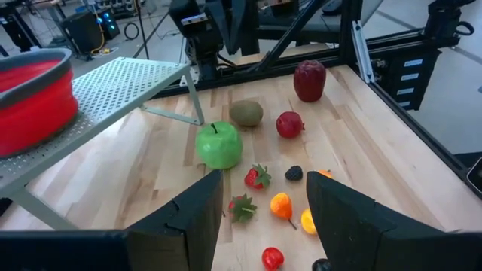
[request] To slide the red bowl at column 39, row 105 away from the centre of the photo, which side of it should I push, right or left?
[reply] right
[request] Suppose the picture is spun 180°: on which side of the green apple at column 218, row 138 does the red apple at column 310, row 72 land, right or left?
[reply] left
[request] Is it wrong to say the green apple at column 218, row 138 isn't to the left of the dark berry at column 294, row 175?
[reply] yes
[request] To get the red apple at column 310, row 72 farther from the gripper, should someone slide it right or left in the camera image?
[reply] right
